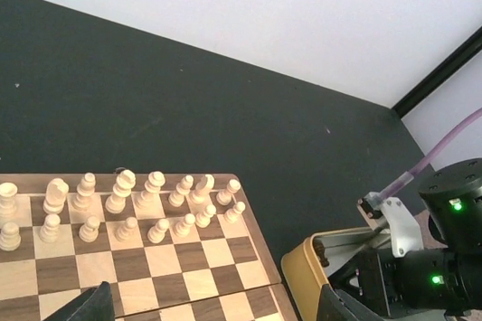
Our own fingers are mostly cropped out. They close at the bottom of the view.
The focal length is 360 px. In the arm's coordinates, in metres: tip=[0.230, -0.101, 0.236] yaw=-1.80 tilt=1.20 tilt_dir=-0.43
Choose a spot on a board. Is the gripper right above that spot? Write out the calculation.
Board: pixel (3, 291)
Where the gripper would land: below the image
Error right in the image ≈ -0.073 m
Error up in the image ≈ 0.070 m
Image right, in the arm's axes = (cos(yaw), sin(yaw)) = (cos(-1.80), sin(-1.80)) = (-0.227, -0.974)
Image up, in the arm's axes = (-sin(yaw), cos(yaw)) = (0.974, -0.227)
Move = error right × image right + error up × image up = -0.073 × (-0.227, -0.974) + 0.070 × (0.974, -0.227) = (0.085, 0.055) m
New position = tip + move = (0.230, -0.101) + (0.085, 0.055) = (0.315, -0.046) m
Length of the move = √(0.085² + 0.055²) = 0.101 m
Lined up (within 0.02 m)? 0.101 ≥ 0.02, so no
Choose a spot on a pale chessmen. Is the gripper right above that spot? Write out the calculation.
Pale chessmen: pixel (178, 195)
Where the gripper would land: below the image
Error right in the image ≈ 0.048 m
Error up in the image ≈ 0.193 m
Image right, in the arm's axes = (cos(yaw), sin(yaw)) = (cos(-1.80), sin(-1.80)) = (-0.227, -0.974)
Image up, in the arm's axes = (-sin(yaw), cos(yaw)) = (0.974, -0.227)
Move = error right × image right + error up × image up = 0.048 × (-0.227, -0.974) + 0.193 × (0.974, -0.227) = (0.177, -0.091) m
New position = tip + move = (0.230, -0.101) + (0.177, -0.091) = (0.407, -0.192) m
Length of the move = √(0.177² + (-0.091)²) = 0.199 m
Lined up (within 0.02 m)? 0.199 ≥ 0.02, so no
